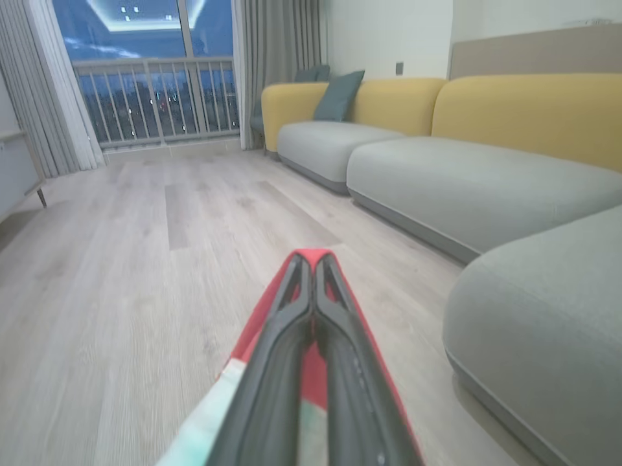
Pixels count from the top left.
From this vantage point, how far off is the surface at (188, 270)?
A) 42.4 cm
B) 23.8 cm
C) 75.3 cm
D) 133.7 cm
D) 133.7 cm

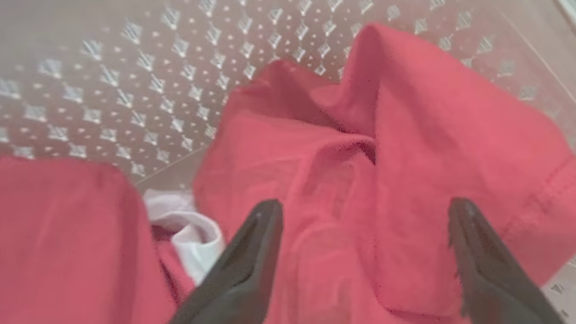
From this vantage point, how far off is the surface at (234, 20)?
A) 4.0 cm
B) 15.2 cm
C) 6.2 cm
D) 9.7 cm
B) 15.2 cm

